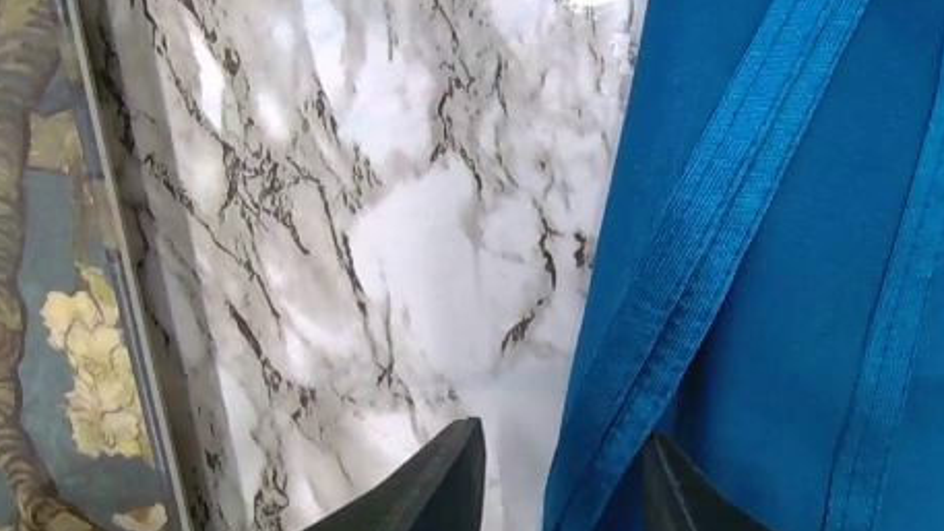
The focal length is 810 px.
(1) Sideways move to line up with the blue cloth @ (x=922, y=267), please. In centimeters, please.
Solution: 6.4 centimeters right
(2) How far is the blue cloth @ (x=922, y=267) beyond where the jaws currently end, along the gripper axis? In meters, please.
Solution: 0.019 meters
